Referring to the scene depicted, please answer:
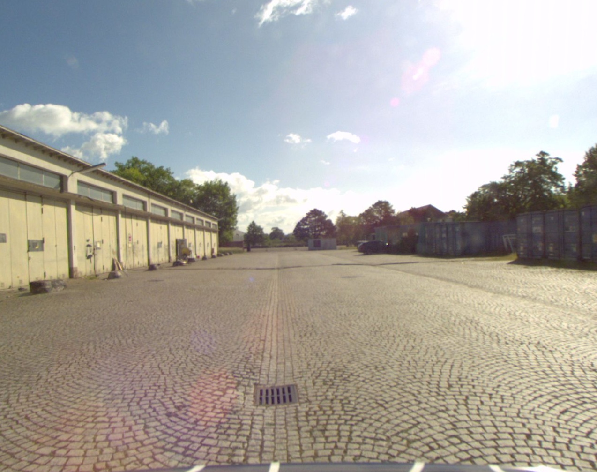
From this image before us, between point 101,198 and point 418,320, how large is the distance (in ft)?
66.1

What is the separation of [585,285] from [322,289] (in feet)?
26.0

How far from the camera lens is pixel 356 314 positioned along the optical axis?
957 cm

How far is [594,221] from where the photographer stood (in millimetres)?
19455

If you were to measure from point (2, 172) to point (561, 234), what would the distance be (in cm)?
2444

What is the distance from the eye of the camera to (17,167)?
51.3 feet

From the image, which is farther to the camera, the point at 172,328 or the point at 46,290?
the point at 46,290

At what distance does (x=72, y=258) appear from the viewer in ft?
63.2

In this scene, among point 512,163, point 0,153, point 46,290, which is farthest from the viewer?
point 512,163

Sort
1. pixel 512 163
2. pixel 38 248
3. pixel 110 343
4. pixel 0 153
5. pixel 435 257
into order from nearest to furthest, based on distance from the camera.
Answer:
pixel 110 343, pixel 0 153, pixel 38 248, pixel 435 257, pixel 512 163

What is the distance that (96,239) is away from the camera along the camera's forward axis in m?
22.1

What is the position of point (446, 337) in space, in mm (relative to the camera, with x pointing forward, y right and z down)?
(7174, 2423, 1693)

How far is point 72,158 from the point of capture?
1883 centimetres

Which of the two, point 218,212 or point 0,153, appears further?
point 218,212

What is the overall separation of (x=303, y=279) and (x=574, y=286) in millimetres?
9611

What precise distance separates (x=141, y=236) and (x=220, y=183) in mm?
43714

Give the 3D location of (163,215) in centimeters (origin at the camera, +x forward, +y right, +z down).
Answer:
(3544, -1156, -168)

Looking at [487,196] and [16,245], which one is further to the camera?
[487,196]

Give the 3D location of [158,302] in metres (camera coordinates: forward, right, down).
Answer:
(11.97, -4.08, 1.91)

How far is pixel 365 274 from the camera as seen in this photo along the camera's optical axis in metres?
20.2

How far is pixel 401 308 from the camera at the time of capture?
10.1 m

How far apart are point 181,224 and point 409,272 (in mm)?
27026

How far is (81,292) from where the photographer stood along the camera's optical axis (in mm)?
14575
